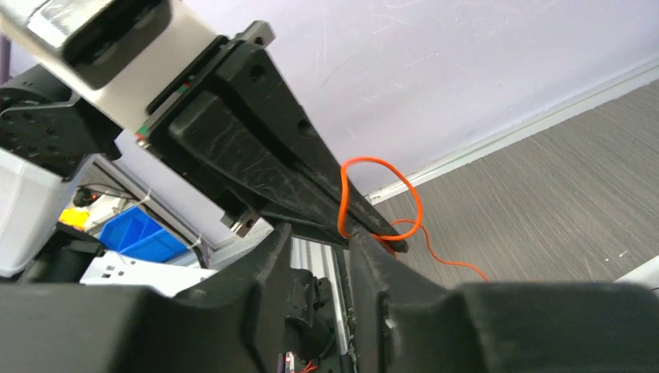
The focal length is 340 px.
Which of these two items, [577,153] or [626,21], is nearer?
[577,153]

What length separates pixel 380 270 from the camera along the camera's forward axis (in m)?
0.09

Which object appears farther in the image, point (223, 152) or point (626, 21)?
point (626, 21)

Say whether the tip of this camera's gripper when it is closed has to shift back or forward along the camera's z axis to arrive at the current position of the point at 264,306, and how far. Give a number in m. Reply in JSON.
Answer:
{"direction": "back", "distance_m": 0.075}

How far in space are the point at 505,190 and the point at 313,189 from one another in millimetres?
452

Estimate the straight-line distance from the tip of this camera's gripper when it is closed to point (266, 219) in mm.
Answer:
53

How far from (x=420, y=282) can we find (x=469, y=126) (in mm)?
646

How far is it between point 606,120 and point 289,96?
0.58 m

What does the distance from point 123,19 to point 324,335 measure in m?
0.43

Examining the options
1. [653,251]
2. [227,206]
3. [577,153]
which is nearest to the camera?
[227,206]

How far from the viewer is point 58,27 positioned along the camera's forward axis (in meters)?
0.09

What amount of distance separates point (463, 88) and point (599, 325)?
0.64m

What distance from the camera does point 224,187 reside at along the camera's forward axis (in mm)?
169

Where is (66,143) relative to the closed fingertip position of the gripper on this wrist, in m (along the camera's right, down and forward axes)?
(-0.163, -0.048, 0.064)

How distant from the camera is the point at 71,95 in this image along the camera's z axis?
20.9cm

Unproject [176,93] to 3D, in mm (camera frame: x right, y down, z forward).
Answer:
(-61, -40, 137)

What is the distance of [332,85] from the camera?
0.57 metres

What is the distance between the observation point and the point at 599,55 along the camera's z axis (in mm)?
589

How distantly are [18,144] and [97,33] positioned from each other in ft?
0.56

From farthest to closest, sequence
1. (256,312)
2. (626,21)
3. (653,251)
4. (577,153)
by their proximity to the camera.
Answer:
(626,21) → (577,153) → (653,251) → (256,312)

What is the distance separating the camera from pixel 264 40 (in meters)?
0.16

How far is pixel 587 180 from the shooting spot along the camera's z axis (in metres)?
0.46

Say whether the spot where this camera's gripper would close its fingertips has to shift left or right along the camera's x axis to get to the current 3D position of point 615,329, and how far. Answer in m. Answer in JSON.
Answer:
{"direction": "right", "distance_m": 0.030}

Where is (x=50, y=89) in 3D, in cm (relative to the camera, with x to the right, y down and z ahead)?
(-16.7, -6.2, 20.3)

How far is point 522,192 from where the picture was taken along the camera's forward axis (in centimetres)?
49.6

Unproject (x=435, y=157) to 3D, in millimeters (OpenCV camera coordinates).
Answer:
(227, -69, 691)
